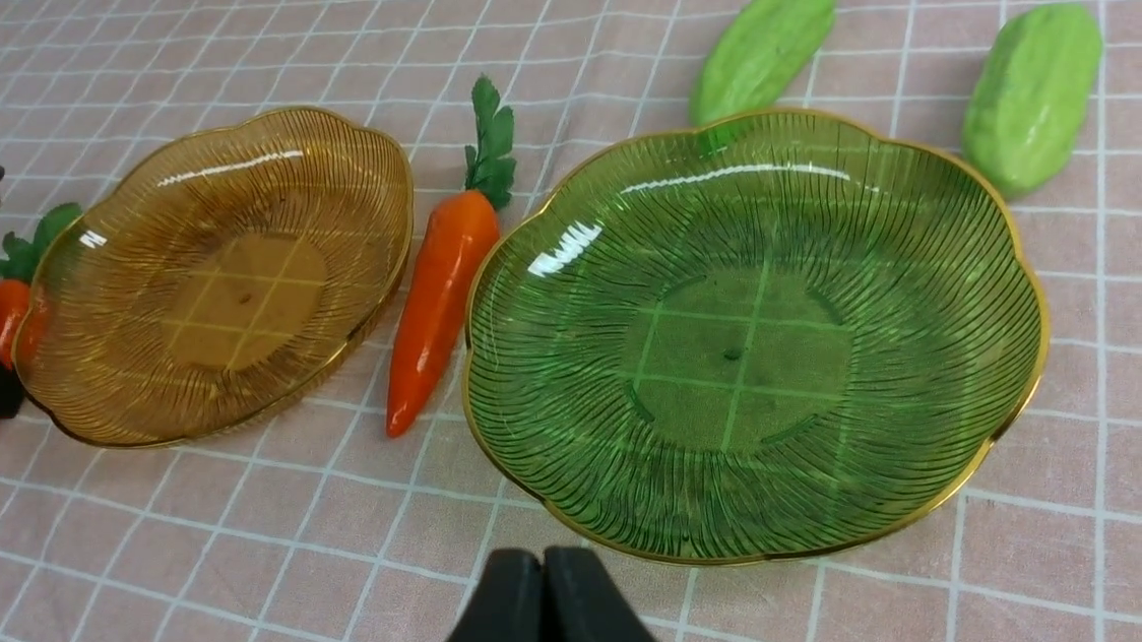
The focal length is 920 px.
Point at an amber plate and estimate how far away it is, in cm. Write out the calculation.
Location: (213, 286)
Endpoints: (59, 425), (384, 134)
Apparent span = √((384 − 59)² + (425 − 134)²) = 436 px
True span ≈ 24.9 cm
Depth = focal length × true span / apparent span = 920 × 24.9 / 436 = 52.5 cm
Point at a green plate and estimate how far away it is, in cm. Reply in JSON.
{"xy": [760, 332], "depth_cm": 44.4}
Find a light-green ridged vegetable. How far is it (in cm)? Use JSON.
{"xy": [1026, 111], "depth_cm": 41.9}
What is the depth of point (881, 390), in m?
0.41
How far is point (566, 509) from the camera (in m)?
0.39
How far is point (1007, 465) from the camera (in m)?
0.37
